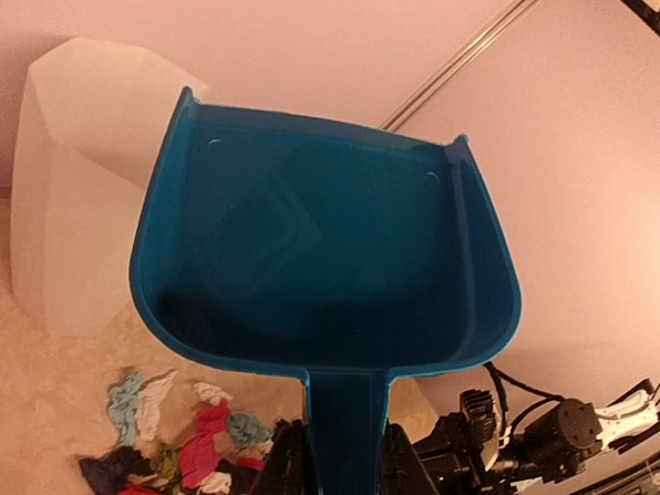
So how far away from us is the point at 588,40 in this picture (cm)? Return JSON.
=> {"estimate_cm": 63.8}
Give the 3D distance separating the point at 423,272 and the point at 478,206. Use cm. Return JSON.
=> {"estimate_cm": 3.4}
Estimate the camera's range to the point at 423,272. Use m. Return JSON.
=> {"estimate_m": 0.131}
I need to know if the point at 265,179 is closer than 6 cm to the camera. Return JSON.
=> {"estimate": false}
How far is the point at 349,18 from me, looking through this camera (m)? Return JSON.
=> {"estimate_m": 0.557}
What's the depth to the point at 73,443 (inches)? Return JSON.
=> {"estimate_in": 12.7}
